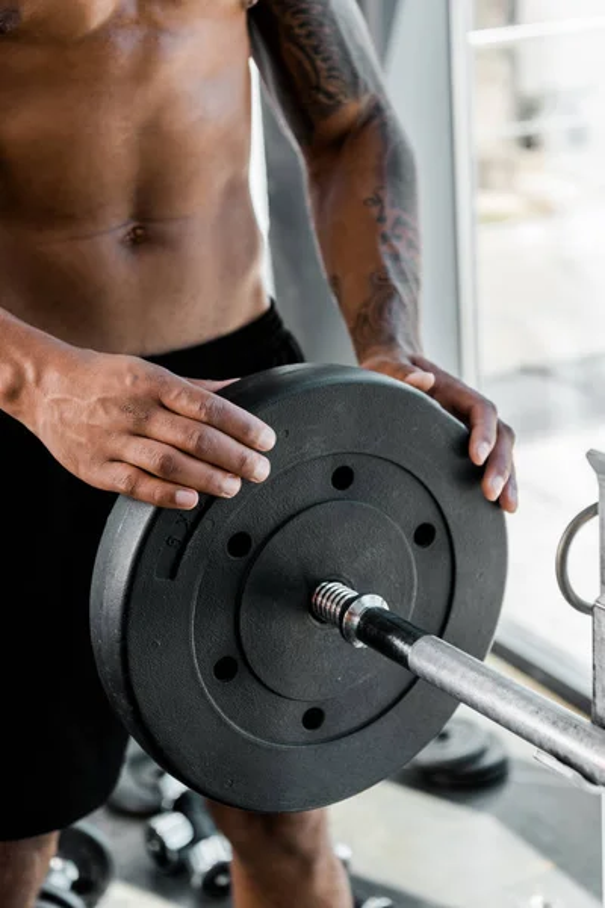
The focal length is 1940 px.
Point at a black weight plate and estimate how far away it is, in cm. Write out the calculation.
Position in the image: (260, 577)
Edges: (173, 774), (436, 404)
Apparent size = sqrt((436 - 173)^2 + (774 - 404)^2) = 454 px
Physical size: about 35.0 cm
Depth = focal length * physical size / apparent size = 1940 * 35.0 / 454 = 149.6 cm
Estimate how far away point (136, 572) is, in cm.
141.0
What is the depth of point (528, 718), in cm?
130.7
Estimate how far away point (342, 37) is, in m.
1.92
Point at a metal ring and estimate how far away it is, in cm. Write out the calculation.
Position in the image: (564, 559)
Edges: (570, 604), (584, 509)
Apparent size = sqrt((584 - 570)^2 + (604 - 509)^2) = 96 px
Physical size: about 7.0 cm
Depth = focal length * physical size / apparent size = 1940 * 7.0 / 96 = 141.5 cm
